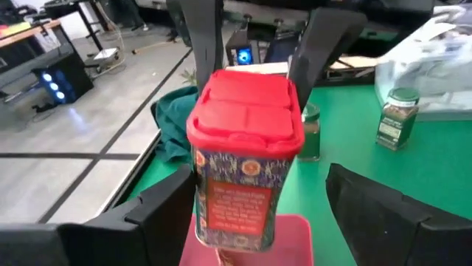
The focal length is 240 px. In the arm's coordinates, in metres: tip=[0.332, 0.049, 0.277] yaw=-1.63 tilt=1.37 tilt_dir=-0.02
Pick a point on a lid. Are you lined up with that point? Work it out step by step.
Lid: at (295, 137)
Going straight down, the gripper lands at: (260, 177)
Error right in the picture ≈ 0.017 m
Error up in the picture ≈ -0.004 m
Picture right, in the arm's axes = (cos(yaw), sin(yaw)) = (cos(-1.63), sin(-1.63)) = (-0.059, -0.998)
Picture up, in the arm's axes = (-sin(yaw), cos(yaw)) = (0.998, -0.059)
Move = error right × picture right + error up × picture up = 0.017 × (-0.059, -0.998) + (-0.004) × (0.998, -0.059) = (-0.005, -0.017) m
Target = tip + move = (0.332, 0.049) + (-0.005, -0.017) = (0.327, 0.032) m
Length of the move = √((-0.005)² + (-0.017)²) = 0.018 m
Lined up (within 0.02 m)? 0.018 < 0.02, so yes
